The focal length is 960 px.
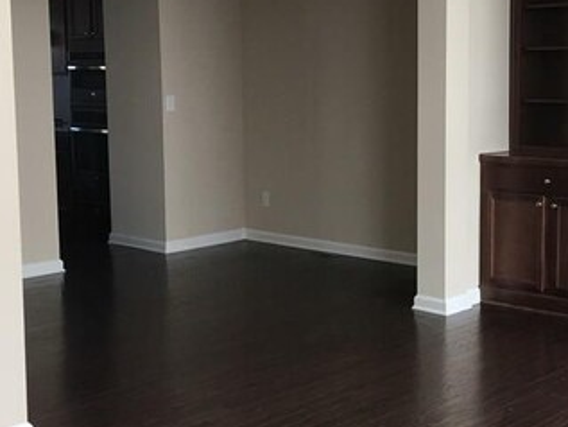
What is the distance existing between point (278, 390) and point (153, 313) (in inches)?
63.2

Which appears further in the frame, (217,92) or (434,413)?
(217,92)

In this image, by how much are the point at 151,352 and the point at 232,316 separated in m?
0.76

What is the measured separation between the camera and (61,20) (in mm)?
8798

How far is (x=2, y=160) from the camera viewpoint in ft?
11.6

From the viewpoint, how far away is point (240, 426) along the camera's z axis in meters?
3.82

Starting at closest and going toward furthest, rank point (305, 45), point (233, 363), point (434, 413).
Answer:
point (434, 413)
point (233, 363)
point (305, 45)

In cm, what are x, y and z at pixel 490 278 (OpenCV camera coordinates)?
(122, 39, 558)

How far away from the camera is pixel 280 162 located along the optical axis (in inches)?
298

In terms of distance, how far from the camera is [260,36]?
757 cm

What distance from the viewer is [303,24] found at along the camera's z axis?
721 cm

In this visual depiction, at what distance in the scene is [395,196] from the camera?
6754 millimetres

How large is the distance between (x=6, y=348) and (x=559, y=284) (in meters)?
3.05

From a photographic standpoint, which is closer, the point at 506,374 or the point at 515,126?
the point at 506,374

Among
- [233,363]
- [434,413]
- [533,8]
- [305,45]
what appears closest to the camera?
[434,413]

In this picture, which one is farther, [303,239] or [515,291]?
[303,239]

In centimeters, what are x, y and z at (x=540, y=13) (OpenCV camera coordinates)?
(153, -119, 556)

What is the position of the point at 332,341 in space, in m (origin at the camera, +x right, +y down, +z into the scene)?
(0.25, 0.66, 4.93)

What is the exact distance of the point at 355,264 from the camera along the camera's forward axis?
684 centimetres

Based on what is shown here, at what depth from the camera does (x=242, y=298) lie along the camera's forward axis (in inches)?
234

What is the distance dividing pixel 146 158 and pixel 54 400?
3.57 m

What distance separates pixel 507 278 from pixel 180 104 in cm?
310

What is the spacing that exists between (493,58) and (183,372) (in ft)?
8.28
